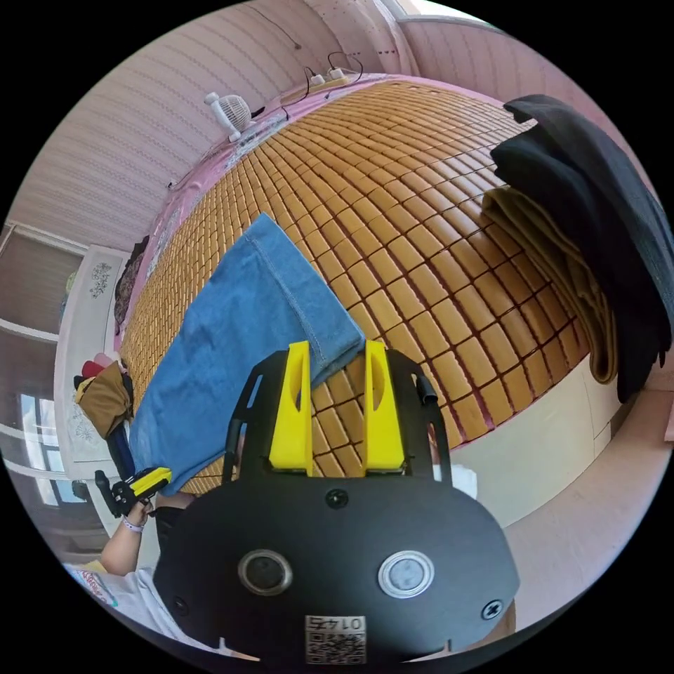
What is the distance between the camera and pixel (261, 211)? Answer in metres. 0.255 metres
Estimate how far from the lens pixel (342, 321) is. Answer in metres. 0.167 metres
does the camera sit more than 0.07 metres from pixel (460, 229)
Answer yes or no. yes
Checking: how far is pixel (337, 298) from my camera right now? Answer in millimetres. 176 millimetres
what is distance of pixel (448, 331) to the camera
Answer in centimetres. 13.5 centimetres
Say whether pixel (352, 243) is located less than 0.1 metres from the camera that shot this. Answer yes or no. no
